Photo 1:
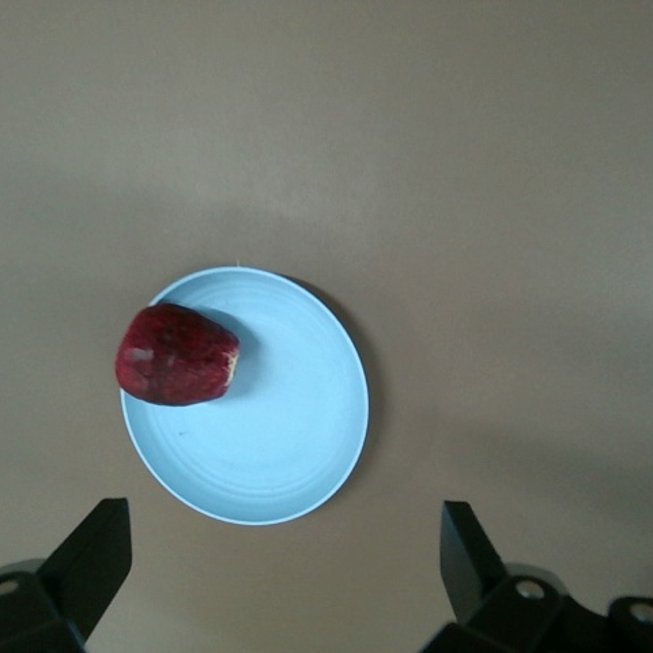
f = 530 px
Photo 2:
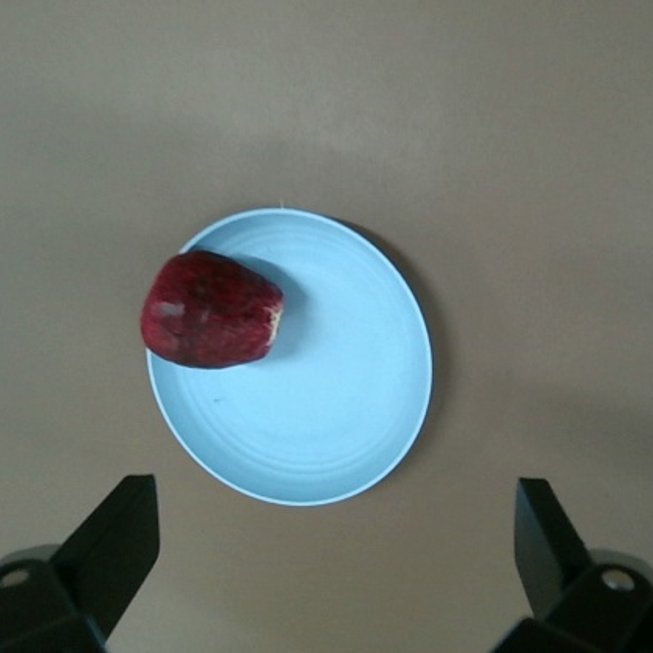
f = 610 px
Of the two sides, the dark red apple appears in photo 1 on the left.
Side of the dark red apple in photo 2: left.
